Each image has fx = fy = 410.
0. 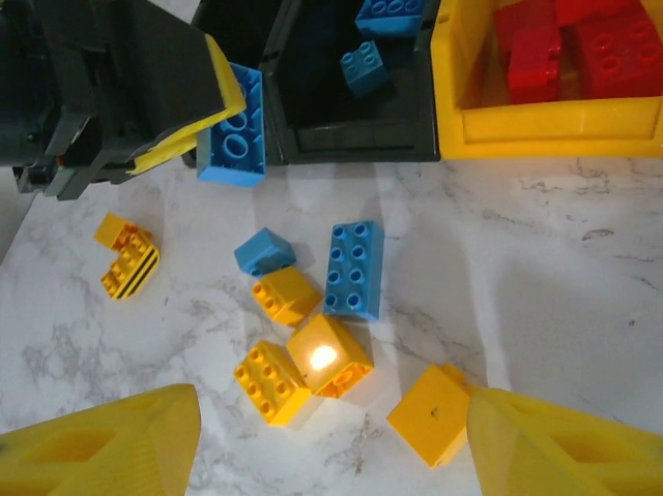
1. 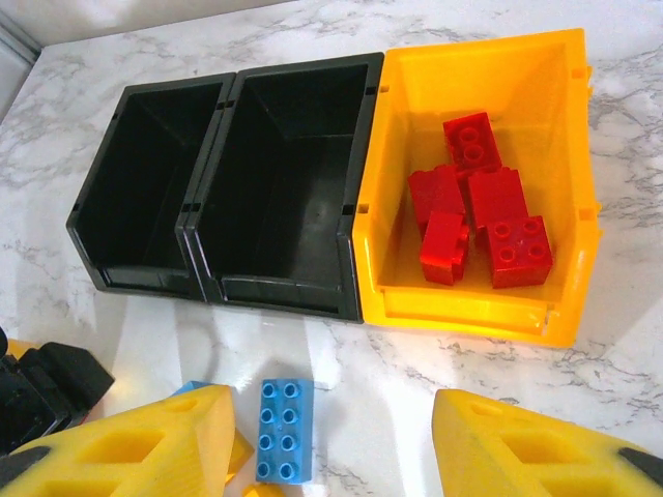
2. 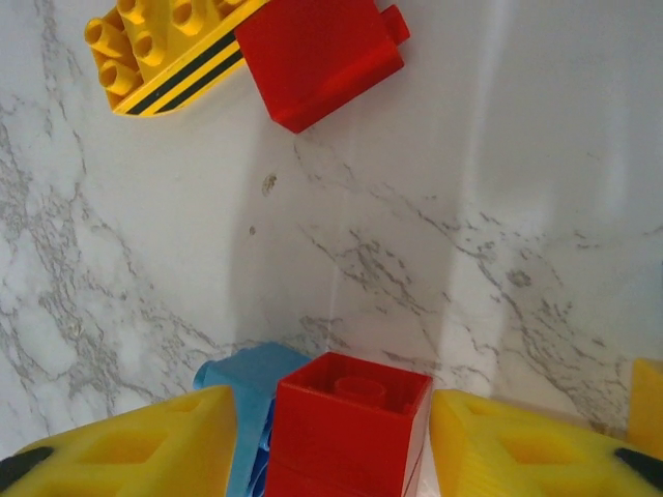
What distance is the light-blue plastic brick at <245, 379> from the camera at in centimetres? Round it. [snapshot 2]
10 cm from the camera.
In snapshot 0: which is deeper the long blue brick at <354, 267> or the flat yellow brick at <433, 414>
The long blue brick is further.
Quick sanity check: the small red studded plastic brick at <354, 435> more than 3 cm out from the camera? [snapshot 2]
yep
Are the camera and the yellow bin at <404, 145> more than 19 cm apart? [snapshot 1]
yep
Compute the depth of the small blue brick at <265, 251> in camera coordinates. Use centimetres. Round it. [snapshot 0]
It's about 29 cm away.
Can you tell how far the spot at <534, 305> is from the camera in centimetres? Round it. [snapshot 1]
About 22 cm from the camera.
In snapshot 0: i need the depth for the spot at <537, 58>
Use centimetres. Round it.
Looks like 22 cm.
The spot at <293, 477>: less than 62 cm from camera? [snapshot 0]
yep
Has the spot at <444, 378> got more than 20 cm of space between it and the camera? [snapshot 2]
nope
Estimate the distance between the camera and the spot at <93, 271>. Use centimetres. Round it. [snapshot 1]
Close to 34 cm.
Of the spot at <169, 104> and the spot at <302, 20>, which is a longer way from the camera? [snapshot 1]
That would be the spot at <302, 20>.
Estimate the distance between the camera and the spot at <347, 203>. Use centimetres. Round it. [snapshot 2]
Roughly 12 cm.
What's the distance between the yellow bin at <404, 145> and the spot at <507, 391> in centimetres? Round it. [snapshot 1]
roughly 18 cm
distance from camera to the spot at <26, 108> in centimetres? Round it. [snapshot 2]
The depth is 18 cm.
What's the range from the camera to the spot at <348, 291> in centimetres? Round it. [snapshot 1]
25 cm, roughly.
